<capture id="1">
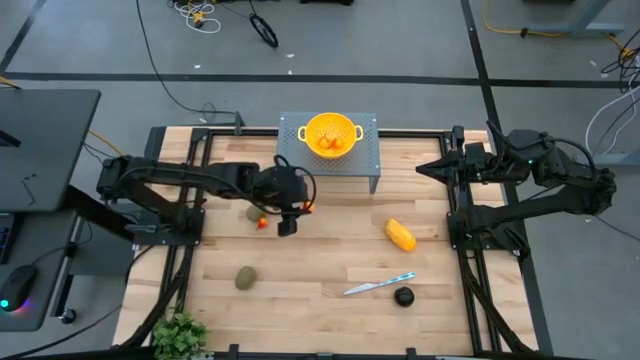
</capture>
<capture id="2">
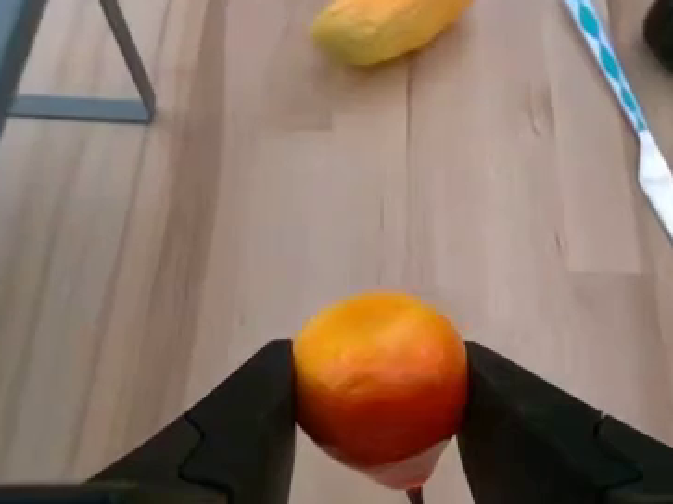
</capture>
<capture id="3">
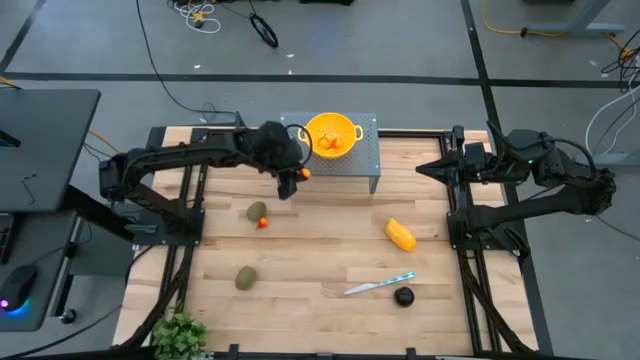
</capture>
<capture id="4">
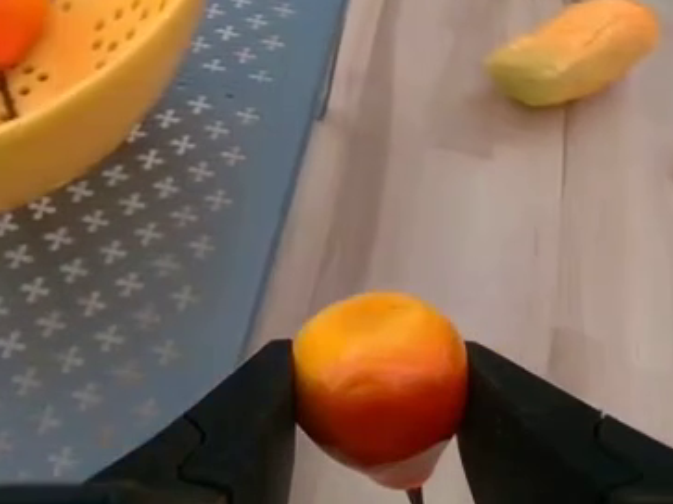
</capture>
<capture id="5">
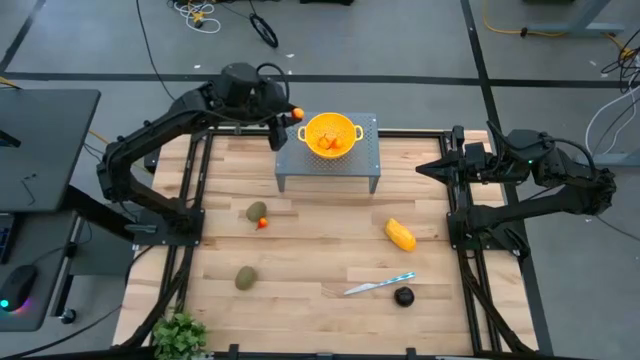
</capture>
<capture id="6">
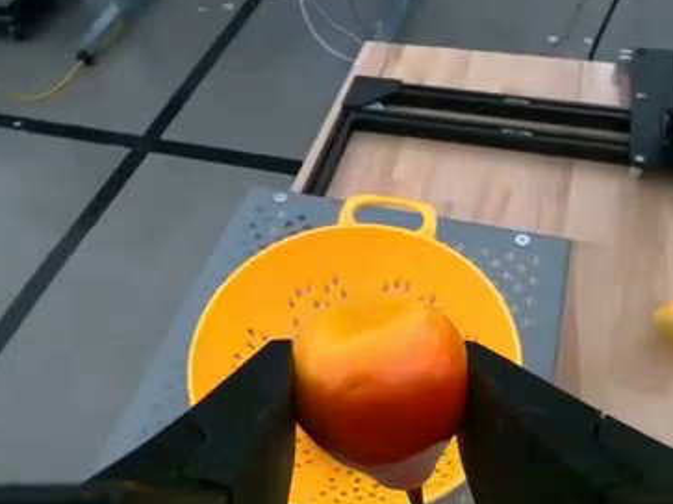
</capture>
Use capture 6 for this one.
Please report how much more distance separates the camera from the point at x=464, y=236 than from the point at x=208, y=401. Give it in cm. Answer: about 31.9 cm
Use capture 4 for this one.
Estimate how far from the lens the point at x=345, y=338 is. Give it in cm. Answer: about 8.8 cm
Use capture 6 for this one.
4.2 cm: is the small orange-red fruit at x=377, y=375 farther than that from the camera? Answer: yes
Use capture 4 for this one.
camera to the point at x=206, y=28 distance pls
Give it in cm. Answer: about 20.2 cm
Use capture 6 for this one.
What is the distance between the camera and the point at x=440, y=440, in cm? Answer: about 9.0 cm
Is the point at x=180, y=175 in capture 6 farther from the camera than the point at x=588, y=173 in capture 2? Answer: yes
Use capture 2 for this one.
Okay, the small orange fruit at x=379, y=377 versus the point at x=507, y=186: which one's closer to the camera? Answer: the small orange fruit at x=379, y=377
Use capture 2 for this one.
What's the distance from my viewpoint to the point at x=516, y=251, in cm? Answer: about 34.1 cm
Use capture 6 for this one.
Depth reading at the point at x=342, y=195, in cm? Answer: about 64.9 cm
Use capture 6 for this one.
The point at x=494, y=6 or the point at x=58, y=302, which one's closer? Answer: the point at x=58, y=302
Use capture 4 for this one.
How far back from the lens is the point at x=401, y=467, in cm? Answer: about 9.1 cm
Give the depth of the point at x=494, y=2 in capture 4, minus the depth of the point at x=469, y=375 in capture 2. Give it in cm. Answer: 35.7 cm
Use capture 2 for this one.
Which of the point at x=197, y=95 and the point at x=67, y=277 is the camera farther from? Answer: the point at x=197, y=95
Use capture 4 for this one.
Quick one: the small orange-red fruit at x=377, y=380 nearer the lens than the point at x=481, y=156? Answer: yes
